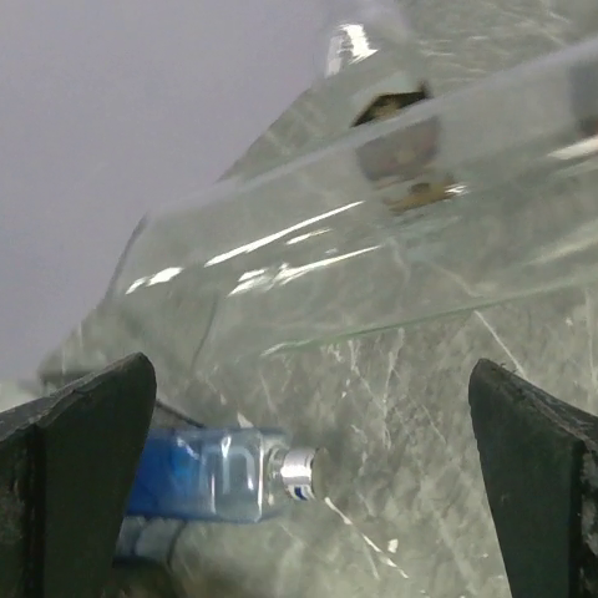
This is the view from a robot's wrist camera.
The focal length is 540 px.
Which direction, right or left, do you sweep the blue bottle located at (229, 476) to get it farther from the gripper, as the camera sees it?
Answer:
Left.
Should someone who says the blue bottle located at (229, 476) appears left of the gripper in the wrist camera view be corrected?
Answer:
No.
